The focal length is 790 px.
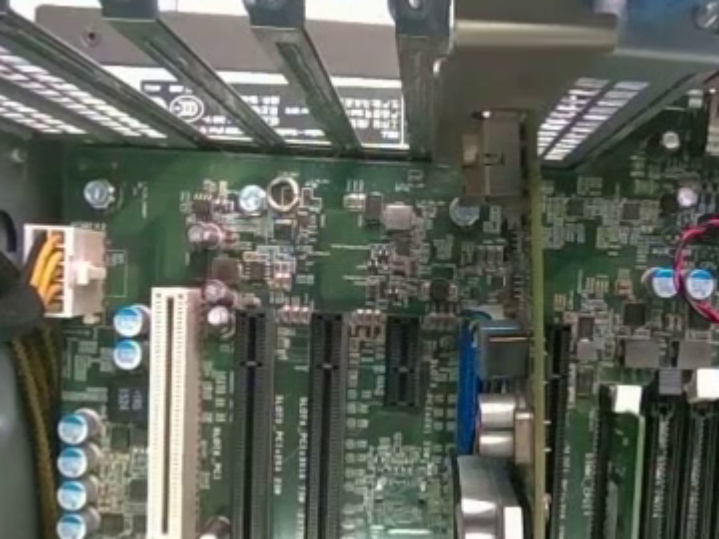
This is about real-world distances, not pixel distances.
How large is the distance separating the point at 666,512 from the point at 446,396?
0.234 feet

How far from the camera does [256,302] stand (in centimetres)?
22.3

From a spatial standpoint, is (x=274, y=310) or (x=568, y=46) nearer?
(x=568, y=46)

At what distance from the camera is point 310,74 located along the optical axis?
0.14 meters

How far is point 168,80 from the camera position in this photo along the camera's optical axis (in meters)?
0.16

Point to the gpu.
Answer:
[490,516]

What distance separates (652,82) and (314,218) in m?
0.12

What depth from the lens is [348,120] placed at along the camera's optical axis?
181 mm

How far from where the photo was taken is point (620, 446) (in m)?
0.21

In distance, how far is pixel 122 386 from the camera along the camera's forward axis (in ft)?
0.73

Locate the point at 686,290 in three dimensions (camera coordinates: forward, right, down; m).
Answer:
(0.185, 0.080, 0.005)

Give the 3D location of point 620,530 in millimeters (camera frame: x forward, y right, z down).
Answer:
(212, 74, 74)

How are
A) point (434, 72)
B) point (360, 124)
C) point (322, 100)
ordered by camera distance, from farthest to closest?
point (360, 124) > point (322, 100) > point (434, 72)

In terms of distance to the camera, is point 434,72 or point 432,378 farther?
point 432,378

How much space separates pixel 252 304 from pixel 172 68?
0.297ft

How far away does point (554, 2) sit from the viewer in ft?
0.35

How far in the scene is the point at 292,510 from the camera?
22.0cm

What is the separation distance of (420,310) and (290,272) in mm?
37
